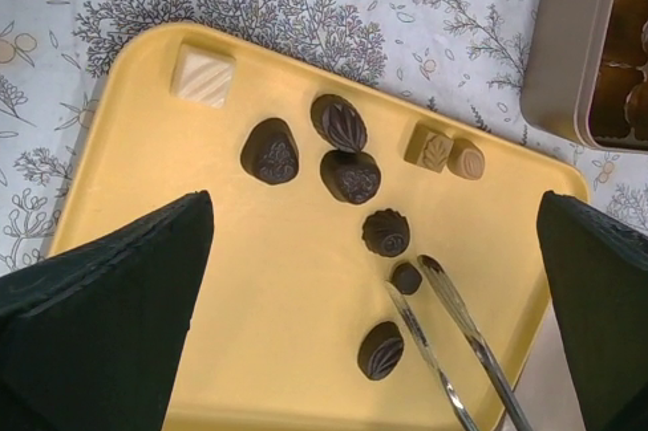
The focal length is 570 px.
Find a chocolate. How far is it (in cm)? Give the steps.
Location: (268, 157)
Endpoints: (259, 179), (288, 127)
Span in the image = √((288 - 259)² + (179 - 127)²) = 60 px
Physical span ≈ 3.1 cm
Distance from the camera = focal length · physical span / span in the image = 570 · 3.1 / 60 = 29.4 cm
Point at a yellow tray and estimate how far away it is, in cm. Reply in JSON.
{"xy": [272, 389], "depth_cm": 34.4}
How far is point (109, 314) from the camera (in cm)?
9.2
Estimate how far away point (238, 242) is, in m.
0.314
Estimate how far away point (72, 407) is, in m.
0.081
